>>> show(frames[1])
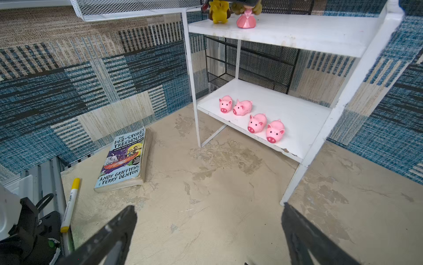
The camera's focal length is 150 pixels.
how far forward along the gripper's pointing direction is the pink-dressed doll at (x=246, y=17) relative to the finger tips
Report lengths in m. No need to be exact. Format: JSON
{"estimate_m": 0.22}
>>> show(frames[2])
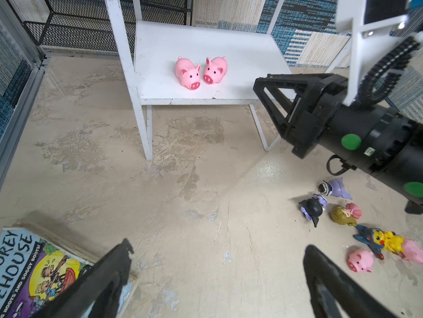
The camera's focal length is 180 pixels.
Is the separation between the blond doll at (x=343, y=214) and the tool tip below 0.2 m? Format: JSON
{"estimate": false}
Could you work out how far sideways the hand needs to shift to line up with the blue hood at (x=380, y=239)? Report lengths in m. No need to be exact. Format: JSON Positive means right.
{"right_m": 0.33}
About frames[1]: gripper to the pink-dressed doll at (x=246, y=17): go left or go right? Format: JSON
{"estimate": "right"}
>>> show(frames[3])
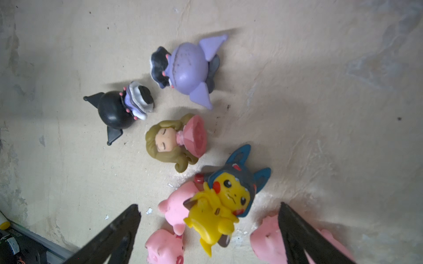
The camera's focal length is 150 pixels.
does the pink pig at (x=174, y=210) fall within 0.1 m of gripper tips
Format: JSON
{"estimate": true}
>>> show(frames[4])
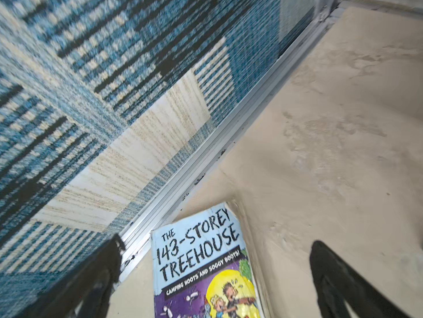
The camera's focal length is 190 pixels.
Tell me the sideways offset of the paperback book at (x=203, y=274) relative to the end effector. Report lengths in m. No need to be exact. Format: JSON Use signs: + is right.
{"right_m": -0.01}
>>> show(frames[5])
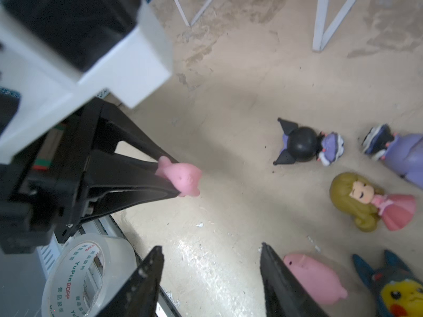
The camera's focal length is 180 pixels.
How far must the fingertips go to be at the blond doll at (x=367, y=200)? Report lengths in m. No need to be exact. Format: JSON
{"estimate_m": 0.14}
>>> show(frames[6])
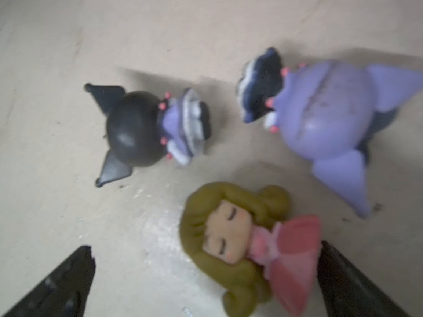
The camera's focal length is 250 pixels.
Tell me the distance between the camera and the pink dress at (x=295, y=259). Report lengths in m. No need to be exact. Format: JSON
{"estimate_m": 0.08}
